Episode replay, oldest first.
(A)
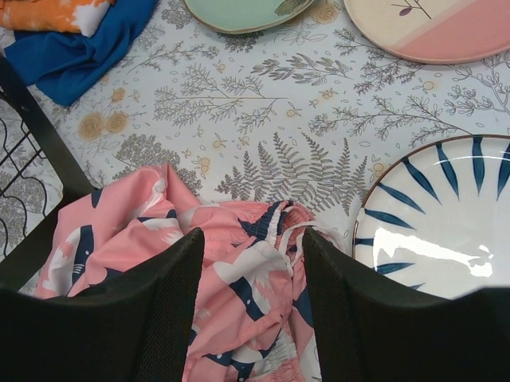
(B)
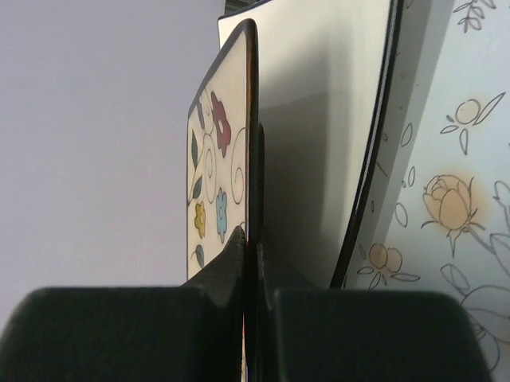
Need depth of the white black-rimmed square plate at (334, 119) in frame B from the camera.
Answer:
I'd estimate 15.8 cm.
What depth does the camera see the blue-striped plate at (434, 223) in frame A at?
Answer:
Roughly 26.8 cm.
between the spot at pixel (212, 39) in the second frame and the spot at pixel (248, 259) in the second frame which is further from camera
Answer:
It's the spot at pixel (212, 39) in the second frame.
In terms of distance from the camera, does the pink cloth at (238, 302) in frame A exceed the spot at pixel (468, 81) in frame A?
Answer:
no
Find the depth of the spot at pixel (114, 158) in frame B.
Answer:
It's roughly 36.9 cm from the lens.
